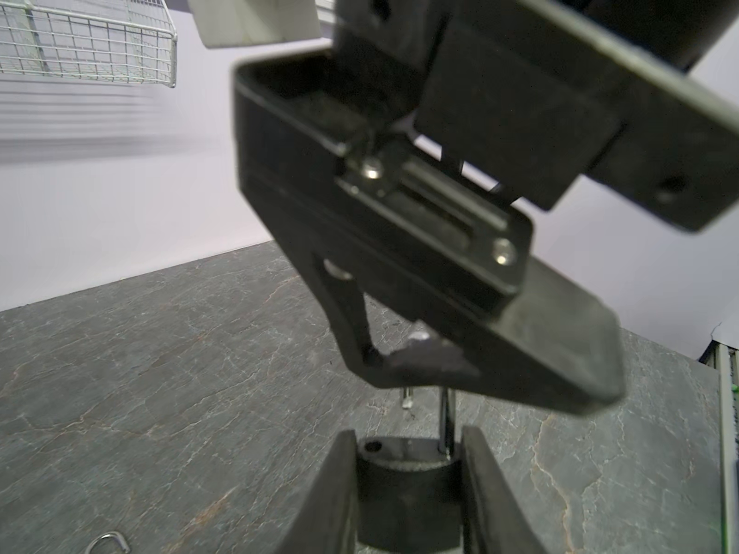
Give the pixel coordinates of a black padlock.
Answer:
(404, 490)

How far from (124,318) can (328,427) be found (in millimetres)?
320

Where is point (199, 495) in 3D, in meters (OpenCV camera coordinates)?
(-0.130, 0.159, 0.260)

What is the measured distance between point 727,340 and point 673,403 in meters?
0.21

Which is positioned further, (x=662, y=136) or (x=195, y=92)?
(x=195, y=92)

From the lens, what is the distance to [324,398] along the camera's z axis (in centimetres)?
33.5

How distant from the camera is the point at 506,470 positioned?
0.27m

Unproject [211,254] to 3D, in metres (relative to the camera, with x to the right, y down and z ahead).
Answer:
(-0.289, -0.039, 0.613)

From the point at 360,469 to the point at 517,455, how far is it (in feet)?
0.85

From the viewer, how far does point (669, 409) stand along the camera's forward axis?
0.32 m

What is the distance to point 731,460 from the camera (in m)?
0.27

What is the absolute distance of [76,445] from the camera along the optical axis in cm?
29.6

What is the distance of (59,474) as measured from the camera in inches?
10.90

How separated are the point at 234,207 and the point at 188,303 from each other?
0.733ft

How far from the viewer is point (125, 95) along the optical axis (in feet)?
1.60

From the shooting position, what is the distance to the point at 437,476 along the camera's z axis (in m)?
0.08

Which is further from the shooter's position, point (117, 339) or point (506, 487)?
point (117, 339)

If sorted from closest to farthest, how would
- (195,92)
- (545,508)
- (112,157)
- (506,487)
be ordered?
(506,487), (545,508), (112,157), (195,92)
